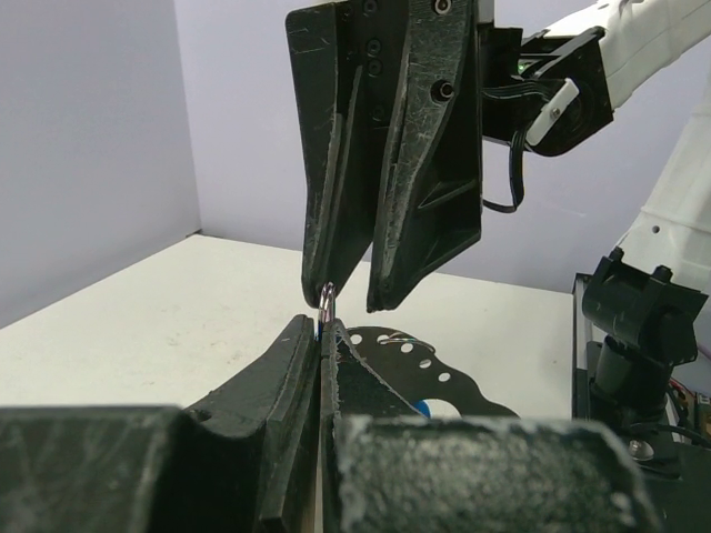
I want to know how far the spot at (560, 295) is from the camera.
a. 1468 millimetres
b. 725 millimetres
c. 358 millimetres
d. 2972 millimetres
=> b. 725 millimetres
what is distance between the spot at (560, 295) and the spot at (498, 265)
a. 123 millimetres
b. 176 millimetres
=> a. 123 millimetres
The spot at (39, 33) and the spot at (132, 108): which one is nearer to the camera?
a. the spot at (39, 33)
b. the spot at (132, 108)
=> a. the spot at (39, 33)
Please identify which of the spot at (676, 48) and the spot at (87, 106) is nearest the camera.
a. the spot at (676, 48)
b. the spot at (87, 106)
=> a. the spot at (676, 48)
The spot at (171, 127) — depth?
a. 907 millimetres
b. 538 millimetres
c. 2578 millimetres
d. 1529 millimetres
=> a. 907 millimetres
